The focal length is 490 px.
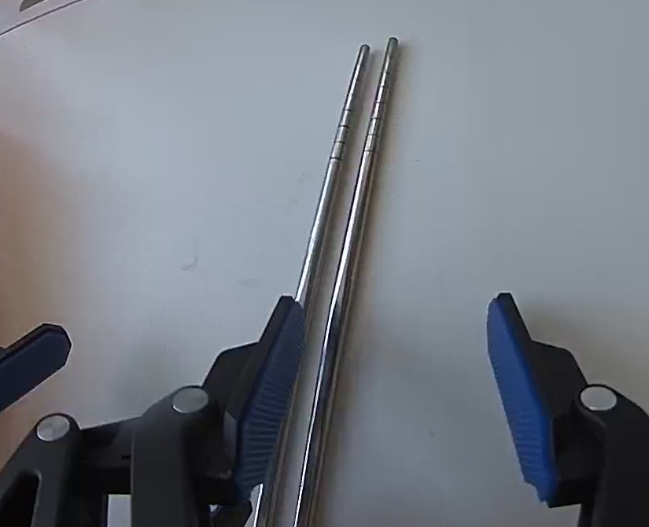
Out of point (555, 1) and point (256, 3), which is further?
point (256, 3)

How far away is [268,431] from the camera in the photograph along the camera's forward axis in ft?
0.294

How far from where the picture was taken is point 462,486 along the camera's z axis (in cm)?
12.8

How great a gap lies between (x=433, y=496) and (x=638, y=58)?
15.2 centimetres

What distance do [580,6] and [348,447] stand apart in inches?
6.31

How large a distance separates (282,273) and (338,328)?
2.5 centimetres

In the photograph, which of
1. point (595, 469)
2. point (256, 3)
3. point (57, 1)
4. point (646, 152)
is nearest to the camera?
point (595, 469)

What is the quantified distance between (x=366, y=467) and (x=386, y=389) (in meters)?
0.026

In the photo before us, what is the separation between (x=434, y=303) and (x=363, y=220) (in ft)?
0.106

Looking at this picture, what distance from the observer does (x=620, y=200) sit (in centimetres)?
11.9

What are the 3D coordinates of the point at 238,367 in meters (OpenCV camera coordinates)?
(-0.017, 0.021, 0.094)

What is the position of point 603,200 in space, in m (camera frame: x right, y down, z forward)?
(0.080, -0.016, 0.121)

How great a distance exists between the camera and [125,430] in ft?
0.269

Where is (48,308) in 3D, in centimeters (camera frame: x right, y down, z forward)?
(-12.0, 2.4, 18.4)

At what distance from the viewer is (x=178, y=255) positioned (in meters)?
0.163

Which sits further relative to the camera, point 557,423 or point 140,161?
point 140,161

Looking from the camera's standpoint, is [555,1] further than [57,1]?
No

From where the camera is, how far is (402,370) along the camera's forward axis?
0.136 metres

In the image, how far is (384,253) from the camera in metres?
0.140

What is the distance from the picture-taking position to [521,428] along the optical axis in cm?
8.1

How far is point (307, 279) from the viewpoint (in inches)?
5.72

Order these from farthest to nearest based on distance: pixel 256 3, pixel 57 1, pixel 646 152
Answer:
pixel 57 1 → pixel 256 3 → pixel 646 152

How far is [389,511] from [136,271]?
4.64 inches
